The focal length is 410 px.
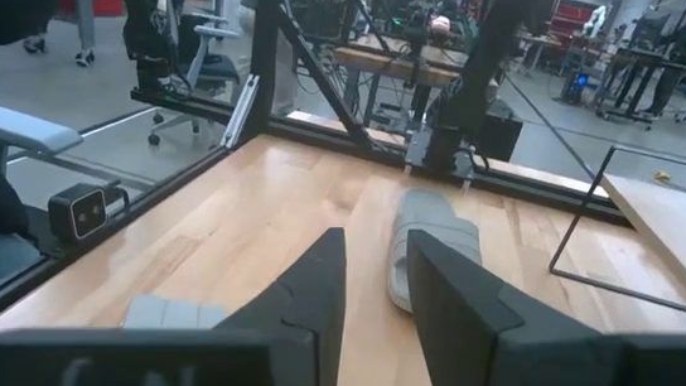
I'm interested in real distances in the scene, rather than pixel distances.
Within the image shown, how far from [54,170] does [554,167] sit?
3432mm

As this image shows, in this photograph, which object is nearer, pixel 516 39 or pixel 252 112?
pixel 516 39

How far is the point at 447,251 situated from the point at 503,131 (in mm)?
2529

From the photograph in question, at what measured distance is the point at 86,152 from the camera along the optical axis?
93.36 inches

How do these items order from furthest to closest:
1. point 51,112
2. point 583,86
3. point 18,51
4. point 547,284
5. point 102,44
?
point 583,86 → point 102,44 → point 18,51 → point 51,112 → point 547,284

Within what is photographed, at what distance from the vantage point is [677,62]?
14.770 feet

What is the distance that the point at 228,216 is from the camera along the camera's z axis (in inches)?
20.74

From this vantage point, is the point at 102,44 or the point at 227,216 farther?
the point at 102,44

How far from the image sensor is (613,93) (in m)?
4.765

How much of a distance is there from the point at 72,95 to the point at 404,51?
8.521ft

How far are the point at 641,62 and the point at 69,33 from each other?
21.541 ft

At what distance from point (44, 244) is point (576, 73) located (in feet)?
18.045

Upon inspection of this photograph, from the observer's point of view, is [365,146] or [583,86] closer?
[365,146]

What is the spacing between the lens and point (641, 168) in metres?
3.593

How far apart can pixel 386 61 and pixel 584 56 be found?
3916 millimetres

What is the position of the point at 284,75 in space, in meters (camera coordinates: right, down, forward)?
(-0.123, -0.247, 0.847)

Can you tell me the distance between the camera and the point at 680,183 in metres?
3.392

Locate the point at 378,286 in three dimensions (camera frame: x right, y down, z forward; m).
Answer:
(0.040, 0.104, 0.454)

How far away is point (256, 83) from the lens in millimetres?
758

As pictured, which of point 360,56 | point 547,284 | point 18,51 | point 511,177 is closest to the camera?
point 547,284

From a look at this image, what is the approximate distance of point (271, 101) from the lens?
0.803 meters

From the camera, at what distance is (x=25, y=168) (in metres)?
2.085

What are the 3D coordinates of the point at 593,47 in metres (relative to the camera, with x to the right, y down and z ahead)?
(2.867, -1.668, 4.642)
